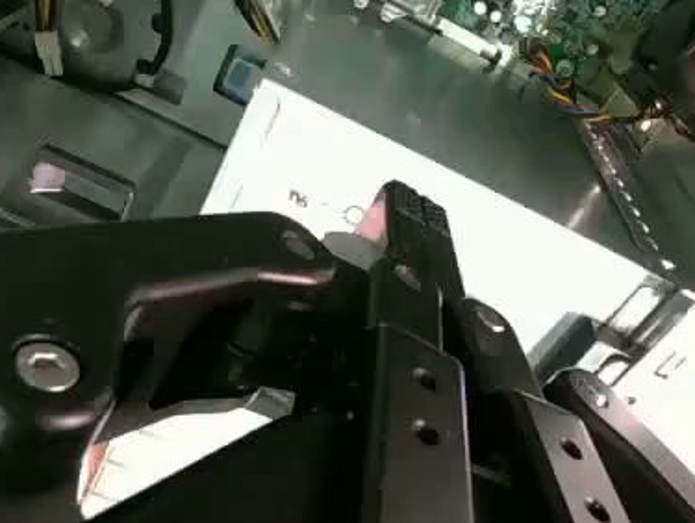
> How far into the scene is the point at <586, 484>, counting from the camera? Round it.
Approx. 9 cm.
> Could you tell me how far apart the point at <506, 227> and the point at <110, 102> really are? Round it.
Approx. 22 cm.
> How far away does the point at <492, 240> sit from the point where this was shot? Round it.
Approx. 22 cm.
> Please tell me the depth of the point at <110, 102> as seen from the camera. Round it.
Approx. 35 cm.
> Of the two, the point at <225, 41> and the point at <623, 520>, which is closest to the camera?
The point at <623, 520>.
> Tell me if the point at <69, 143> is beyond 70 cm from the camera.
Nope.
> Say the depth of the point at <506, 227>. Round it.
Approx. 22 cm.
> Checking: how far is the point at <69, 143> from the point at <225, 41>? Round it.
Approx. 9 cm.
